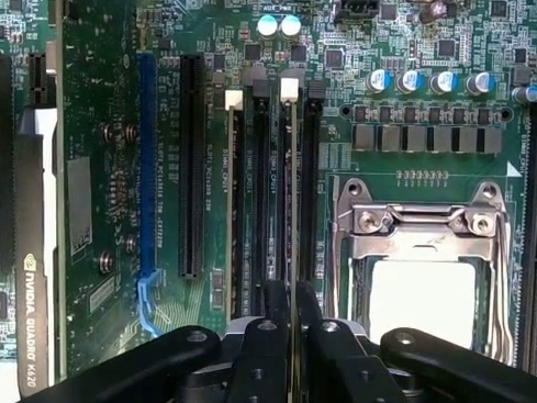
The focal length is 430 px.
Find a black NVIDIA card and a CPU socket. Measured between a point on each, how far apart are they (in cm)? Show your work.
Black NVIDIA card: at (35, 257), depth ≈ 11.3 cm
CPU socket: at (422, 278), depth ≈ 17.6 cm
Gap in the image plane ≈ 12.8 cm
Depth gap = 17.6 − 11.3 = 6.3 cm
Total distance = √(gap in the image plane² + depth gap²) = √(12.8² + 6.3²) = 14.3 cm
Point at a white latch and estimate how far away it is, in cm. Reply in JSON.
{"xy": [289, 90], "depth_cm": 16.0}
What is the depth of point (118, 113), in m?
0.147
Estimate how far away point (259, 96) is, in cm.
16.2
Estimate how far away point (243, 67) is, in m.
0.178
